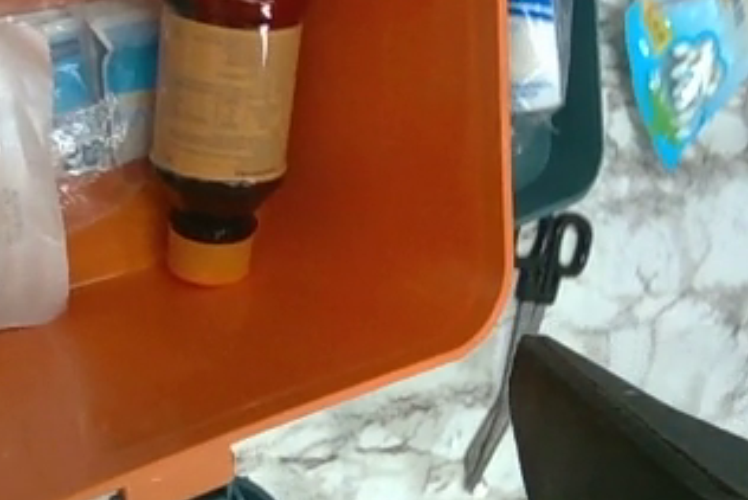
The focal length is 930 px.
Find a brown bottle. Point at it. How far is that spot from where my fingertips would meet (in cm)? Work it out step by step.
Where the fingertips would meet: pixel (231, 358), depth ~ 14.9 cm
Brown bottle: pixel (230, 22), depth ~ 26.6 cm
Forward = object depth - fingertip depth = 26.6 - 14.9 = 11.7 cm
Right of the fingertips ~ -0.5 cm
Down from the fingertips ~ -8.1 cm
Straight-line distance = sqrt(forward**2 + right**2 + down**2) = sqrt(11.7**2 + (-0.5)**2 + (-8.1)**2) = 14.2 cm
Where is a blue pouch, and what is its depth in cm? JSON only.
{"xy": [716, 10], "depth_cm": 47.3}
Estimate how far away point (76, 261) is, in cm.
31.3
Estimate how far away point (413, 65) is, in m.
0.262
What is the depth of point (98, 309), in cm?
30.0
